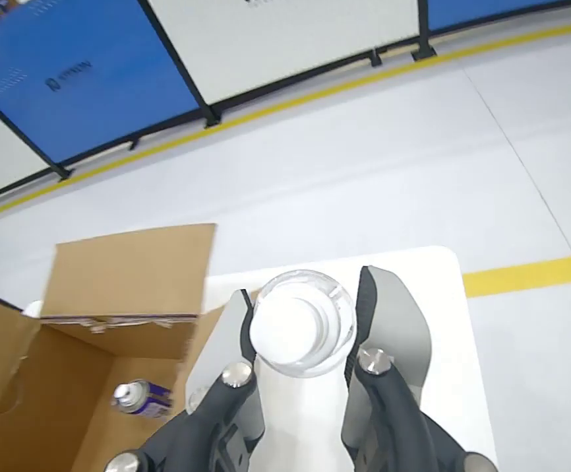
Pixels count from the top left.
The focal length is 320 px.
> Find the distance between the point at column 41, row 352 and the camera.
The point at column 41, row 352 lies at roughly 0.49 m from the camera.
> Find the distance between the point at column 366, row 199 and the camera.
The point at column 366, row 199 lies at roughly 1.44 m from the camera.
> Find the distance between the point at column 510, row 331 and the camera.
The point at column 510, row 331 lies at roughly 0.83 m from the camera.
> Find the distance between the point at column 354, row 222 and the camera.
The point at column 354, row 222 lies at roughly 1.38 m from the camera.
> Find the distance between the point at column 277, row 46 and the camera.
The point at column 277, row 46 lies at roughly 2.12 m from the camera.
> Find the distance between the point at column 308, row 99 and the camera.
The point at column 308, row 99 lies at roughly 2.23 m from the camera.
> I'd like to know the distance between the point at column 277, row 46 and the point at column 510, row 331.
Between the point at column 277, row 46 and the point at column 510, row 331, the distance is 2.05 m.
